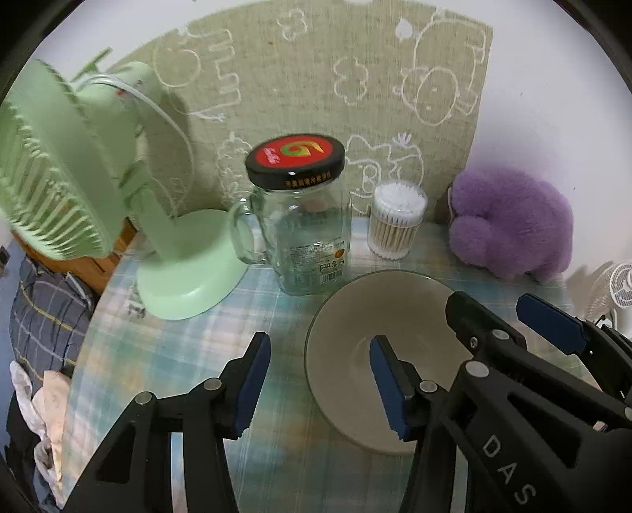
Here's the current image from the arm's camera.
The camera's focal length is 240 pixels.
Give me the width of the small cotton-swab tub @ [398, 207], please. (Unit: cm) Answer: My estimate is 5.0 centimetres.
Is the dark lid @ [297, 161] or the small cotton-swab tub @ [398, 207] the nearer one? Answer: The dark lid, I think.
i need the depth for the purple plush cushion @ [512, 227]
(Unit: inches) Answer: Its depth is about 8.0 inches.
